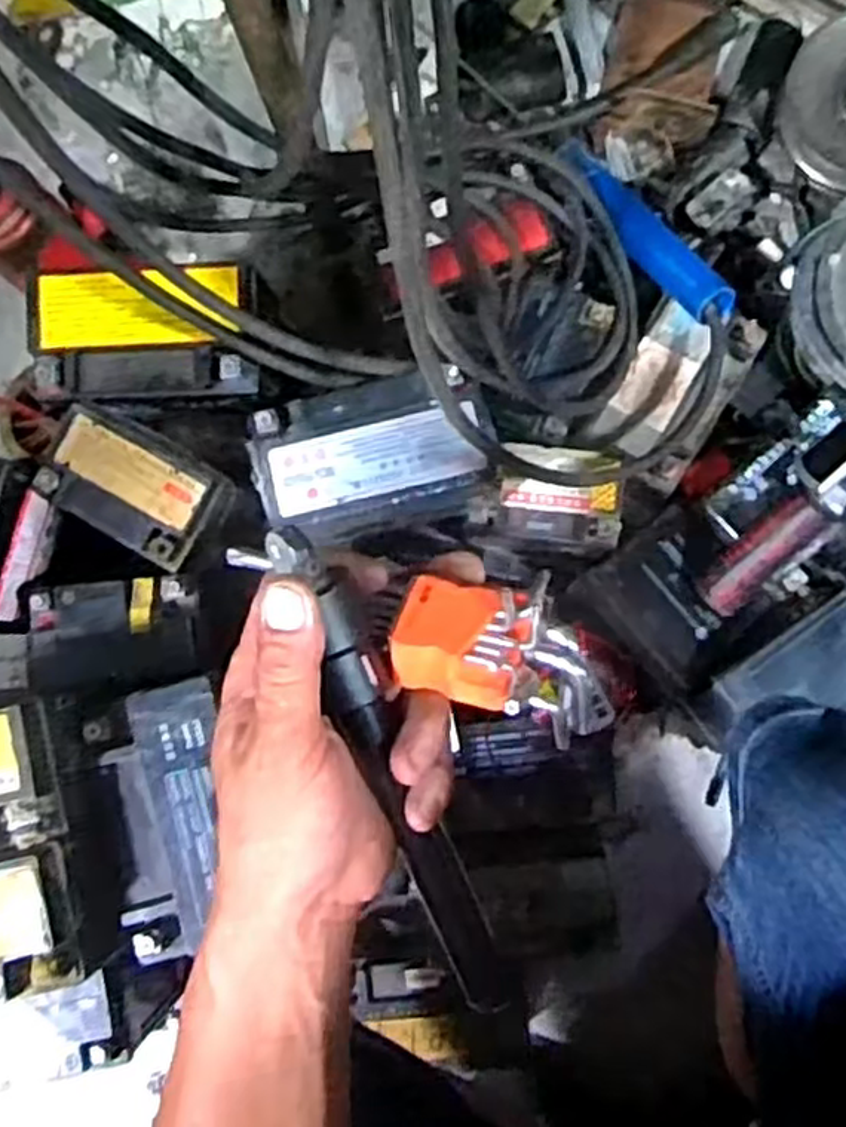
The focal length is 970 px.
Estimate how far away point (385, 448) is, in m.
0.606
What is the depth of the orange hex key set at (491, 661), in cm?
39.1
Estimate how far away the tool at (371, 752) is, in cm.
40.7
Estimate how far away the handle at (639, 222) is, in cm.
74.0
